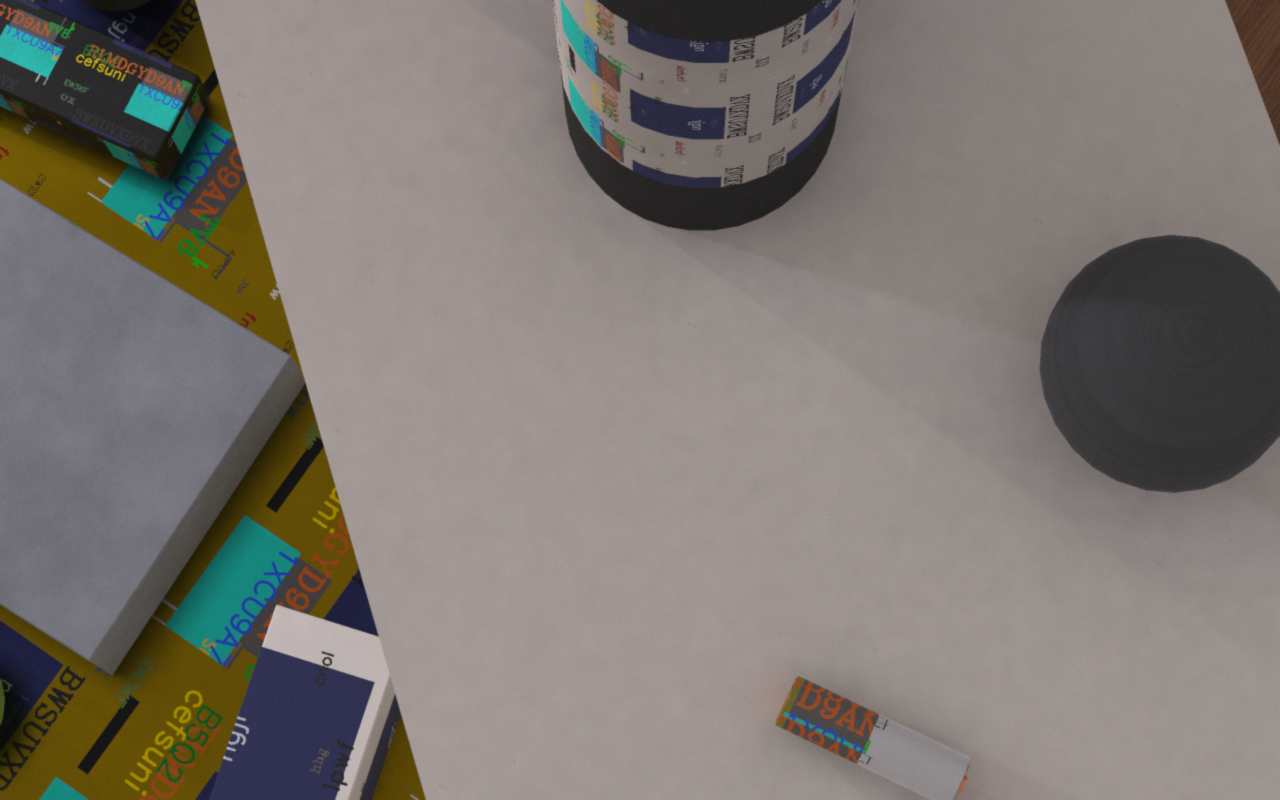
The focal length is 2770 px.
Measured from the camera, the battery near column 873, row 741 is 0.717 meters away.
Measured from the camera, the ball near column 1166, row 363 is 0.686 meters away.
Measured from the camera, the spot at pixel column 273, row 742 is 1.276 meters away.
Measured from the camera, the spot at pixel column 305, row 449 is 1.388 meters away.
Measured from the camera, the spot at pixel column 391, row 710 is 1.321 meters away.
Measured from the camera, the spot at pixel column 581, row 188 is 0.766 meters away.
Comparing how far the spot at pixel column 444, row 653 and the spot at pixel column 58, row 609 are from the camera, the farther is the spot at pixel column 58, row 609.
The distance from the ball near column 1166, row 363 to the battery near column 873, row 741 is 0.124 meters.
